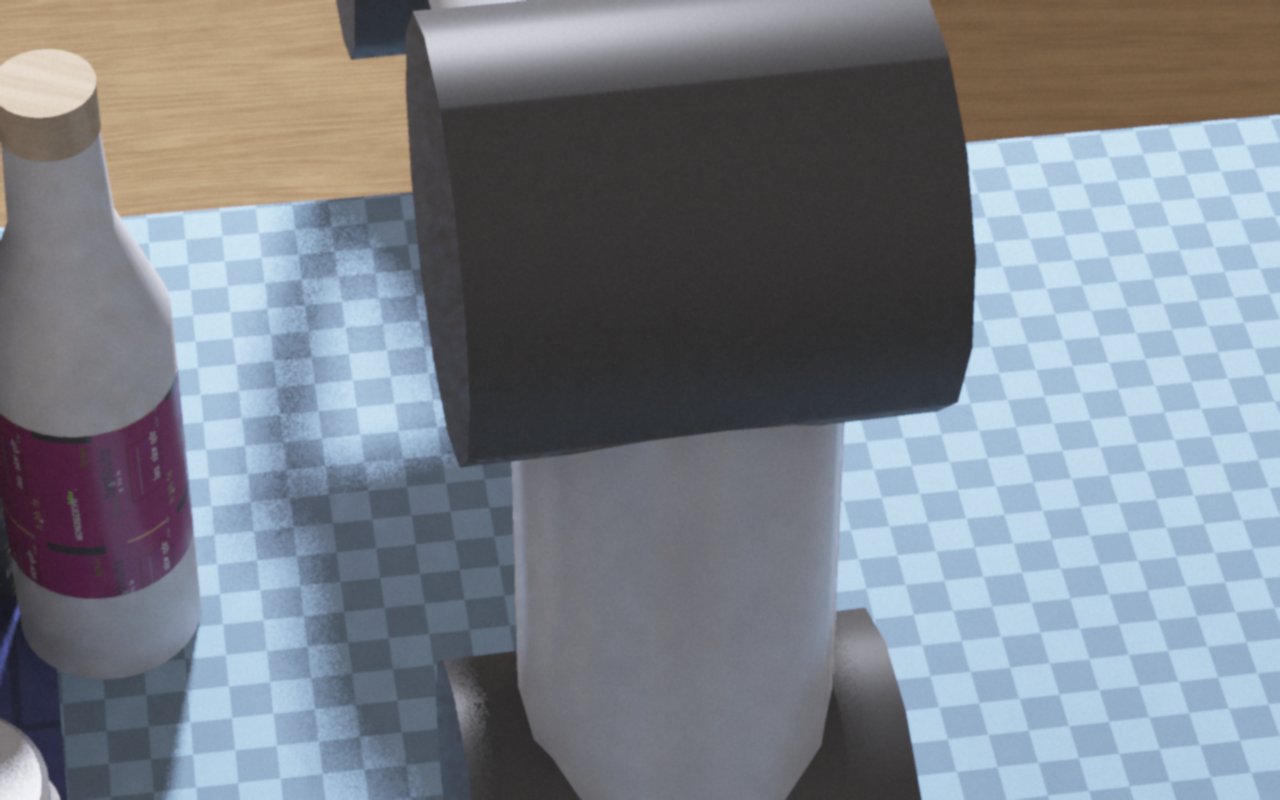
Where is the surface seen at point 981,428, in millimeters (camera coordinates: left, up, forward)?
(-121, -10, 1262)

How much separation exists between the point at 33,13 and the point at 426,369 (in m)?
1.446

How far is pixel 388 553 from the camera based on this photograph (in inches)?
47.83

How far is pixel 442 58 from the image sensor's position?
0.800 metres

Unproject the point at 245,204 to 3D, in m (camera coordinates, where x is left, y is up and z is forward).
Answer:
(0.276, 0.137, 2.506)

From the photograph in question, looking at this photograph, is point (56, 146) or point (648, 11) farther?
point (56, 146)

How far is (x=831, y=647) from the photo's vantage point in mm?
923

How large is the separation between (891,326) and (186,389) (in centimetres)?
50.9

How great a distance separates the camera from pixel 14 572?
116.3cm

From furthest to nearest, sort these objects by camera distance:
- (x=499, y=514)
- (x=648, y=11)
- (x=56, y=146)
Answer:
(x=499, y=514) → (x=56, y=146) → (x=648, y=11)

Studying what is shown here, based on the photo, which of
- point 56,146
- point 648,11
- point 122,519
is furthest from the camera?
point 122,519

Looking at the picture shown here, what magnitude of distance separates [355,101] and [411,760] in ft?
4.844

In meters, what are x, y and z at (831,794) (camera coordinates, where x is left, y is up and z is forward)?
(-0.049, -0.102, 0.924)

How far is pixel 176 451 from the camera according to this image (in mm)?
1126

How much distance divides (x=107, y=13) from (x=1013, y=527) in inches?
60.94

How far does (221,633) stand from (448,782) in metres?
0.220

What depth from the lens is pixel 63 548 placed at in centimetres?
112.9

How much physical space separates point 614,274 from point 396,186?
1746mm

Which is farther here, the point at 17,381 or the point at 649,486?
the point at 17,381

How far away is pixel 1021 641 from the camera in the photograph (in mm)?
1193

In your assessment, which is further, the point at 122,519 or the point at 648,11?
the point at 122,519

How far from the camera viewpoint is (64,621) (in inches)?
45.48

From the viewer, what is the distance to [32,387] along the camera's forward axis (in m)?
1.078
